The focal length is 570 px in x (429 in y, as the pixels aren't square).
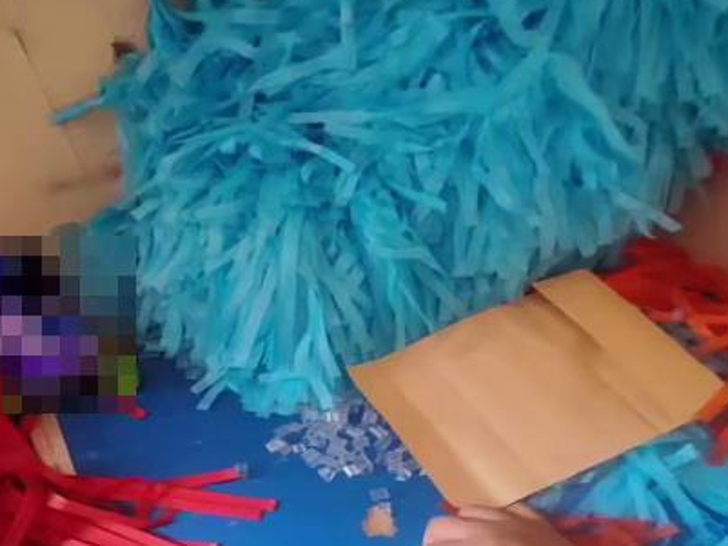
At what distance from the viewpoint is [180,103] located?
0.450 meters

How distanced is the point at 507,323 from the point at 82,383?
1.097 feet

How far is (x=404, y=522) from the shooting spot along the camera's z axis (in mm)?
340

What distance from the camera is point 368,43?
1.338ft

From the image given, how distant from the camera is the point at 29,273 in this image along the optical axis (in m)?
0.434

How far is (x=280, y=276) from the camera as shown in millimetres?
406

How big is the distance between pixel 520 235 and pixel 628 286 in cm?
14.9

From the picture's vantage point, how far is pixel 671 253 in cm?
57.5

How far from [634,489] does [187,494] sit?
0.983 feet

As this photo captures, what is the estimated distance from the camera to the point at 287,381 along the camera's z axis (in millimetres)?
434

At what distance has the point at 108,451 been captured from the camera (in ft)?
1.245

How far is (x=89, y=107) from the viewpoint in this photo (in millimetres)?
471

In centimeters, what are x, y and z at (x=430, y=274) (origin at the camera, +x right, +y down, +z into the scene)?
(4.8, 0.5, 43.3)

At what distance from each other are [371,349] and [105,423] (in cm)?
21.7

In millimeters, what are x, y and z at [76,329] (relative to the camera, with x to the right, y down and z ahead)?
(-221, 57, 425)

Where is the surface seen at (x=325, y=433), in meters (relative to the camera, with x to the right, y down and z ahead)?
(-0.028, 0.156, 0.398)
